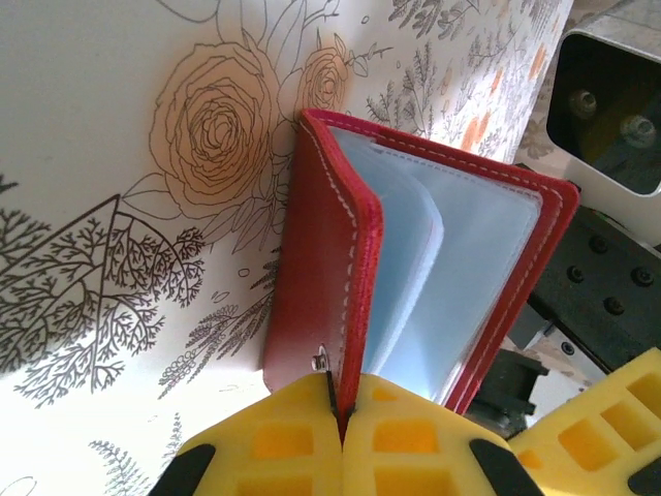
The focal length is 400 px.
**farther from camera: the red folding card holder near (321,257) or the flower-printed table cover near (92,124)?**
In this photo, of the red folding card holder near (321,257) and the flower-printed table cover near (92,124), the more distant one is the red folding card holder.

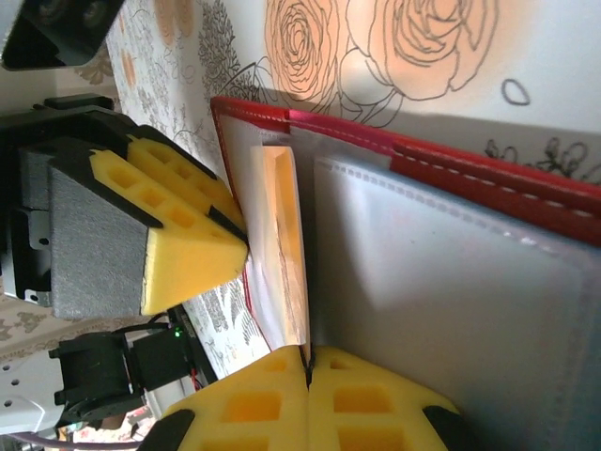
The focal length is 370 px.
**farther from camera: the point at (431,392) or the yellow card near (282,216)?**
In this photo, of the point at (431,392) and the yellow card near (282,216), the more distant one is the yellow card near (282,216).

